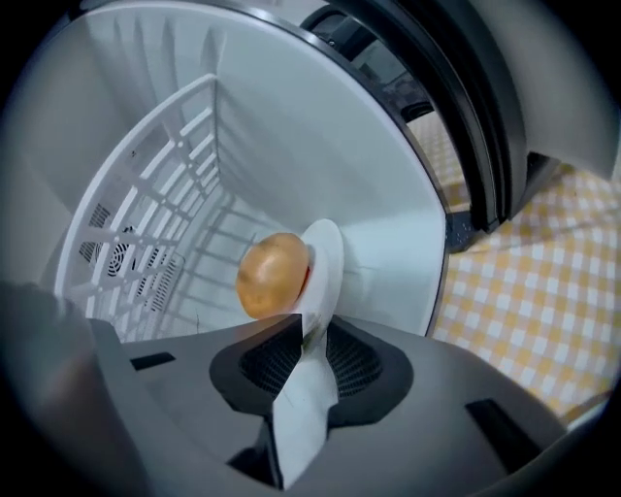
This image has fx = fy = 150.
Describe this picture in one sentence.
A gripper holds a white utensil-like object beside a rounded golden-brown item inside a light-colored basket with a slatted side, with a yellow and white checked cloth to the right.

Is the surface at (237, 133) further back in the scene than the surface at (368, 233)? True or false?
False

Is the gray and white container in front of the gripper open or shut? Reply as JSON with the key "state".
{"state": "open"}

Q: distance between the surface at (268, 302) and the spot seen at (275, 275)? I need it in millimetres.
Approx. 28 millimeters

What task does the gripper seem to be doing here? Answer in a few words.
Handling food in an air fryer basket

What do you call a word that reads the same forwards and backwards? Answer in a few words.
A palindrome

